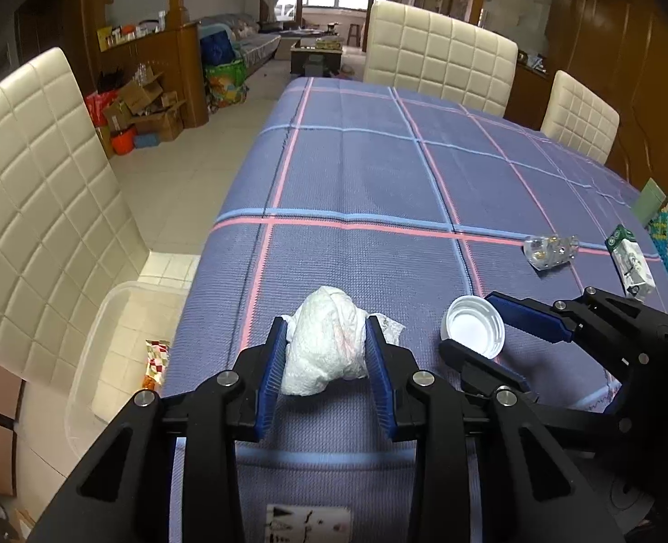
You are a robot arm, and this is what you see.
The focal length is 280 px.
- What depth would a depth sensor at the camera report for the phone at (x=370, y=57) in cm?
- No phone in view, so I can't say.
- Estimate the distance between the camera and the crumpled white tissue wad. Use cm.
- About 10.5 cm.
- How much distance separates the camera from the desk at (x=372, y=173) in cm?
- About 26.4 cm.
